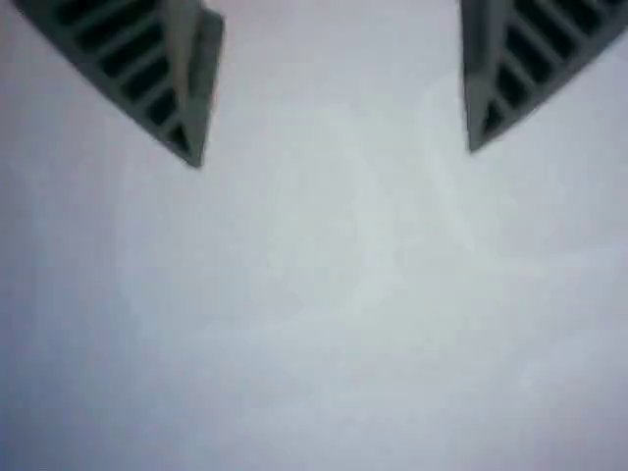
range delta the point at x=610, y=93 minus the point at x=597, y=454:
-88 mm
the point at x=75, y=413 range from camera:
267 mm
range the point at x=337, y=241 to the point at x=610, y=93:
136 mm
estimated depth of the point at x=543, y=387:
256 mm
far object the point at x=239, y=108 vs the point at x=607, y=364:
the point at x=607, y=364
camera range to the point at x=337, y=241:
220 mm
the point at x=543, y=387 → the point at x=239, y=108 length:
226 mm
